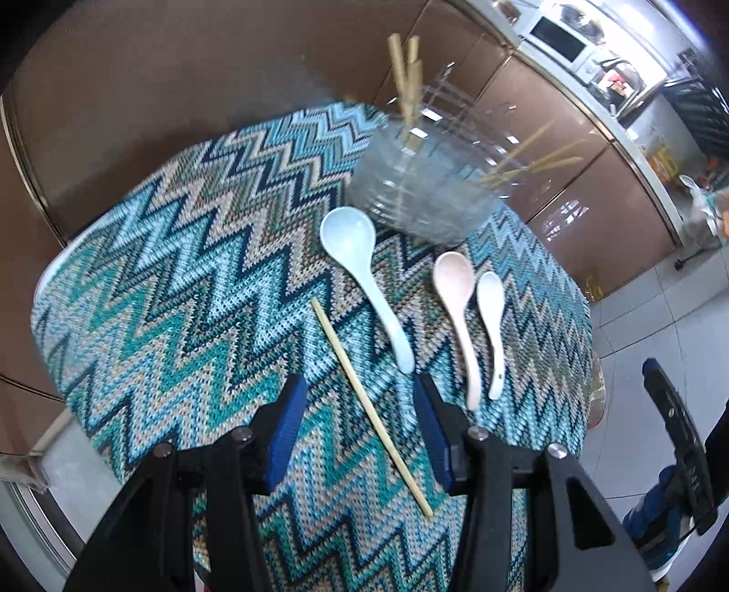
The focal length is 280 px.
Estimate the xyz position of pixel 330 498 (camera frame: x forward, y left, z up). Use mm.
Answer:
(156, 20, -129)

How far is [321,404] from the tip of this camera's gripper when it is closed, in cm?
6.8

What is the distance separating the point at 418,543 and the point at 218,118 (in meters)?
0.475

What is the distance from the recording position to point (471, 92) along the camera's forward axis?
670 mm

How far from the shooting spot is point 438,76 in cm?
48.7

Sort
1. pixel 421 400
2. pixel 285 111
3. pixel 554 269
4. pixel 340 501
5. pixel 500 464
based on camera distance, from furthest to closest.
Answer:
pixel 554 269 > pixel 285 111 > pixel 340 501 > pixel 421 400 > pixel 500 464

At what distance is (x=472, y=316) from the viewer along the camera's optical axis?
0.271m

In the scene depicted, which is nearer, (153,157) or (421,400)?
(421,400)

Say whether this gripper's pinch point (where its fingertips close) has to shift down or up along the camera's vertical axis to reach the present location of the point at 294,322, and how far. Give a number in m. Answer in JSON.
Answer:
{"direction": "up", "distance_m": 0.023}

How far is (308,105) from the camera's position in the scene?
1.130 feet

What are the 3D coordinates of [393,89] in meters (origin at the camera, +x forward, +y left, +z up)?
(0.441, -0.067, 0.443)

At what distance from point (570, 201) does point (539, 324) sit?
0.785 meters

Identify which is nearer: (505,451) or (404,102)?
(505,451)

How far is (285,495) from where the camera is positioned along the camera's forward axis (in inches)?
5.85

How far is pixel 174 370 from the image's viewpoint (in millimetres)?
156

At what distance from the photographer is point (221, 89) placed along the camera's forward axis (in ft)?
0.707

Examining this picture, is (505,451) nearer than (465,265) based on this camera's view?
Yes

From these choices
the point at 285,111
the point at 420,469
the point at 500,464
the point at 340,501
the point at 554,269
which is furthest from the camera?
the point at 554,269

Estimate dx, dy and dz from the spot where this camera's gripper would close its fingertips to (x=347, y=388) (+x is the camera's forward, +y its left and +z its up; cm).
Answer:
(6.5, 0.9, -2.4)

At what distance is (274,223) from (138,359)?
0.529 feet

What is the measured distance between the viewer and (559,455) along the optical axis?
0.060 metres

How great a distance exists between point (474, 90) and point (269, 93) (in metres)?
0.786

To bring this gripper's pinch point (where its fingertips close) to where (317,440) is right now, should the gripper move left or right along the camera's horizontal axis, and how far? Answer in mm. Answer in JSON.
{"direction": "left", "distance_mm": 29}

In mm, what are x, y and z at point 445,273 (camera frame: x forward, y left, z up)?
(258, -81, 32)

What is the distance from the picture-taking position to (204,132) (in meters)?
0.253

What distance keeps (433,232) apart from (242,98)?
286 millimetres

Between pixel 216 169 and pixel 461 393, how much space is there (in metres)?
0.323
